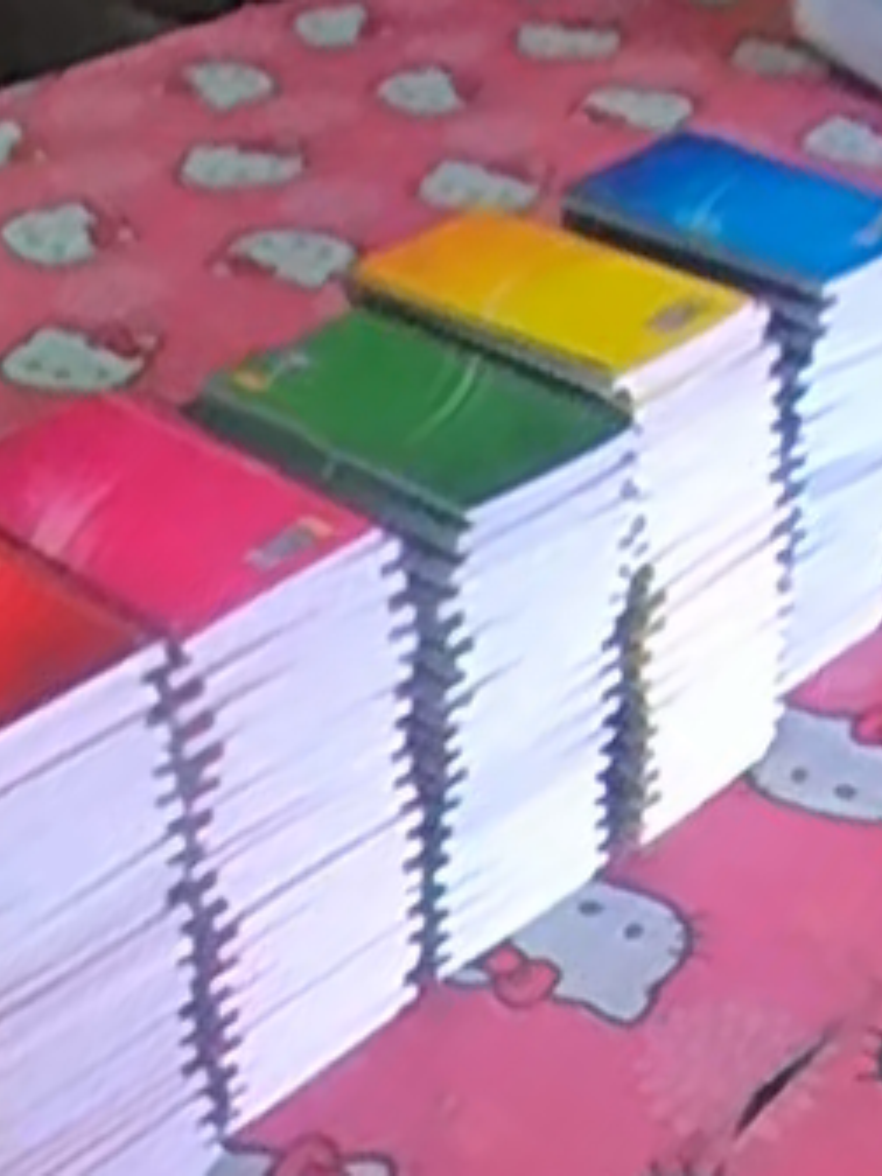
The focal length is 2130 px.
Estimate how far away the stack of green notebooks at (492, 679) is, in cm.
75.8
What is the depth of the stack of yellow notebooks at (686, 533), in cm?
82.3
